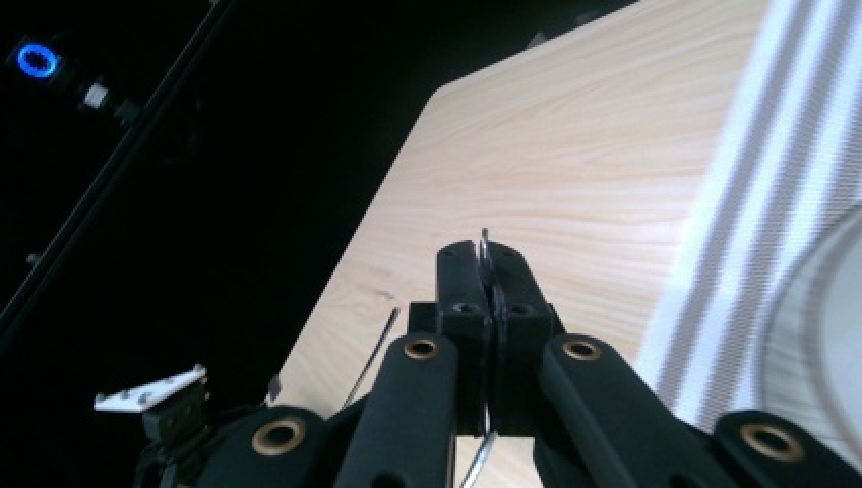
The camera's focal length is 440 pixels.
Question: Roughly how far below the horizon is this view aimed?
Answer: Around 28 degrees

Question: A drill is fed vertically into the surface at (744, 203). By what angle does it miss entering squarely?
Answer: Around 0 degrees

